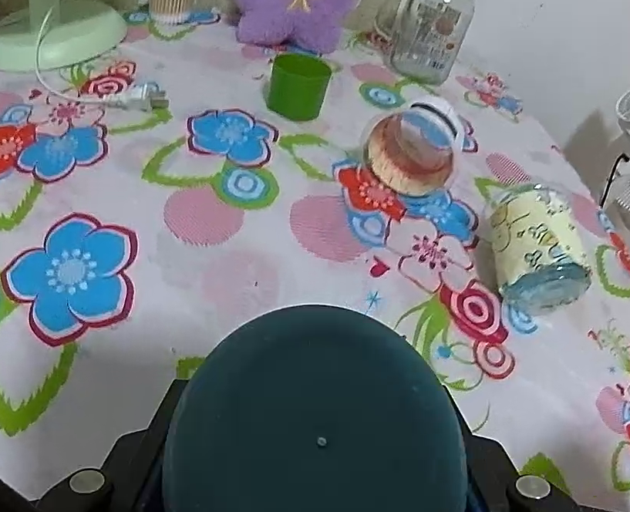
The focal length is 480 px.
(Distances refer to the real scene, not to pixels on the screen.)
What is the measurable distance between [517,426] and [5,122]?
1.497 feet

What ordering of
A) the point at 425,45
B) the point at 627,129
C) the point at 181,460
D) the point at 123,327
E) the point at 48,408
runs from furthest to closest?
the point at 627,129 → the point at 425,45 → the point at 123,327 → the point at 48,408 → the point at 181,460

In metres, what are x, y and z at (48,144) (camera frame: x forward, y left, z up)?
(0.327, 0.212, 0.090)

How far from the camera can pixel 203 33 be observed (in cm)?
50.8

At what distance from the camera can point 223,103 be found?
41.1 centimetres

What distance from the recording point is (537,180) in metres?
0.451

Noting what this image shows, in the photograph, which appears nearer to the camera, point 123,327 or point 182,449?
point 182,449

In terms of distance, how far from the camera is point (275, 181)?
0.351 meters

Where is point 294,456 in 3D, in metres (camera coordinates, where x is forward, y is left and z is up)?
(0.074, 0.003, -0.033)

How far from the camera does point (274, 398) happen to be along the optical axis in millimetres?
79

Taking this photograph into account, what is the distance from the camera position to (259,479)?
7.1 cm

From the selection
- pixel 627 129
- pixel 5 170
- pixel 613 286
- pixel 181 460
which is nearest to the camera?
pixel 181 460

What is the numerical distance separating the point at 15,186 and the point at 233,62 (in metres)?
0.269

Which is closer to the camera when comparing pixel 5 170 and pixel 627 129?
pixel 5 170

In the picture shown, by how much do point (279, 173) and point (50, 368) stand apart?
0.219m

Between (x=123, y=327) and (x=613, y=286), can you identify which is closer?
(x=123, y=327)

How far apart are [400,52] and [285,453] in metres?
0.533

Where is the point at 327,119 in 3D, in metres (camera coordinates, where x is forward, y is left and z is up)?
(0.428, -0.012, 0.126)

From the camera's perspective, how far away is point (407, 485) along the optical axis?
0.238 feet

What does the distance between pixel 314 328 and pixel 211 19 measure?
1.861 feet

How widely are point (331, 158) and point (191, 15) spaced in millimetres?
321

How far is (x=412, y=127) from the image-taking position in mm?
355

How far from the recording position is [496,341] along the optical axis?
0.296m
